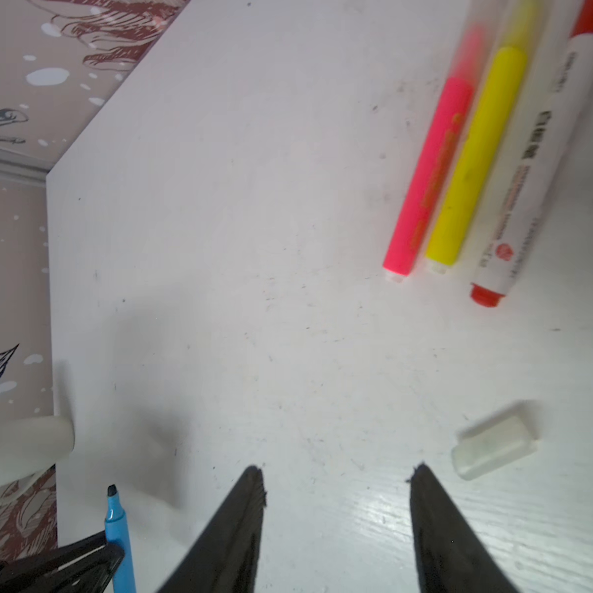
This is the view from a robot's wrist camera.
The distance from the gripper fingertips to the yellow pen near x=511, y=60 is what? 17.5 cm
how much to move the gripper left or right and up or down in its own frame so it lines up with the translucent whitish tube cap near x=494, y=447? 7.3 cm to the right, 4.2 cm down
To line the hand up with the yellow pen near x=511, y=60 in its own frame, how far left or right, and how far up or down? 7.7 cm to the right, 10.8 cm up
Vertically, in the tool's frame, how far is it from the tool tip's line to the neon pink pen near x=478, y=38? 12.0 cm up
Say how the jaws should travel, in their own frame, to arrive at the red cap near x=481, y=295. 6.6 cm to the right, 1.8 cm up, 7.5 cm forward
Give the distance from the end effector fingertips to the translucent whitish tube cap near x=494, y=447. 9.6 cm
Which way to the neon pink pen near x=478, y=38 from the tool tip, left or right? right
